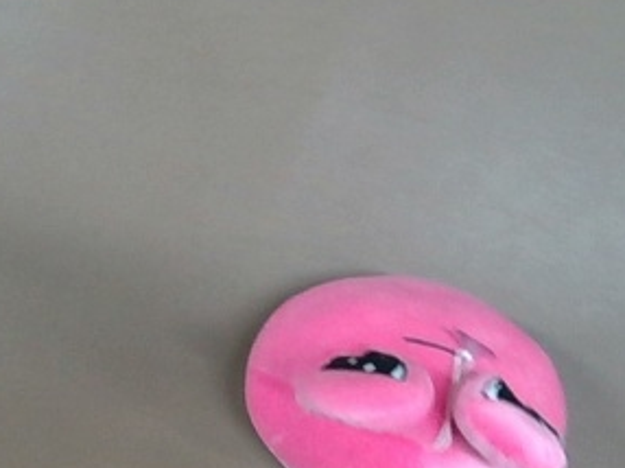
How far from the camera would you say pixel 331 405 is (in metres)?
0.378

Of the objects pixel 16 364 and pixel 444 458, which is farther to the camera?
pixel 16 364

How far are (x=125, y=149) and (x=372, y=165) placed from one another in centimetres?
17.2

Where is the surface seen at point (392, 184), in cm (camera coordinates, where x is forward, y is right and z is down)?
(57.5, 5.2, -3.2)

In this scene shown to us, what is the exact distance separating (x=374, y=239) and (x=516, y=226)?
93 mm

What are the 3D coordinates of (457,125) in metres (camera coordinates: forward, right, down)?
(0.571, 0.094, -0.069)

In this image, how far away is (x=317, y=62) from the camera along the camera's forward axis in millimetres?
581

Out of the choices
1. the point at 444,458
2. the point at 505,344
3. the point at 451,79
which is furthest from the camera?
the point at 451,79

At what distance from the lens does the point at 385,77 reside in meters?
0.577

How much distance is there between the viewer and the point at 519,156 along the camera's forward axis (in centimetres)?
56.7

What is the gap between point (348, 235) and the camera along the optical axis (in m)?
0.577

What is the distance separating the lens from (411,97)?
0.575m

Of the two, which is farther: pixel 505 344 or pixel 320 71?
pixel 320 71

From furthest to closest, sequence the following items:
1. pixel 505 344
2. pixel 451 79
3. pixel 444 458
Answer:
pixel 451 79, pixel 505 344, pixel 444 458

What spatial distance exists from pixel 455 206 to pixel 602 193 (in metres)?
0.092

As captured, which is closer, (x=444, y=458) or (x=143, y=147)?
(x=444, y=458)

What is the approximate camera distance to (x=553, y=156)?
0.565m

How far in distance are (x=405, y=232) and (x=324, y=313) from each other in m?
0.117

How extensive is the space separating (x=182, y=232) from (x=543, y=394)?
0.265 metres

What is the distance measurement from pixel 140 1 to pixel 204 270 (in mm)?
190

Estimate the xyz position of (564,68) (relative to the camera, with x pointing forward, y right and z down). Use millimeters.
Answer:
(565, 160, -104)

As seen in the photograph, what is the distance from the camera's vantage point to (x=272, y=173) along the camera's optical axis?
22.96 inches

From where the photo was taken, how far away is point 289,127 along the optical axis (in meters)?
0.583
